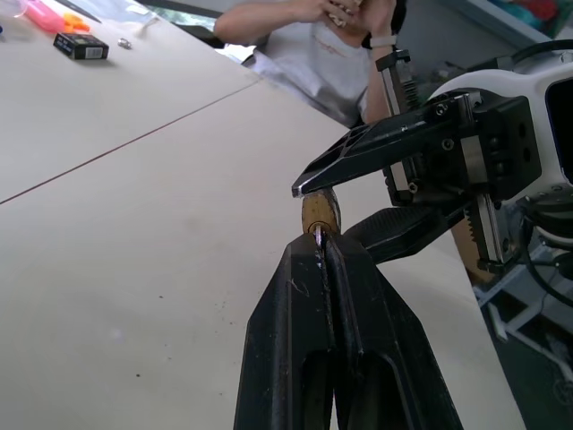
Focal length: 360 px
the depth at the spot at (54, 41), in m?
About 0.388 m.
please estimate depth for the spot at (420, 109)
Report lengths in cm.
About 13.7 cm.
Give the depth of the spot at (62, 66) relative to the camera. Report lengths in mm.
About 363 mm.
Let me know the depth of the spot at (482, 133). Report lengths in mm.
About 132 mm.
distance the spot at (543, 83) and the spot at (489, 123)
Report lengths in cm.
About 2.4 cm.
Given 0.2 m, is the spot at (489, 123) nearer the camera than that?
Yes.
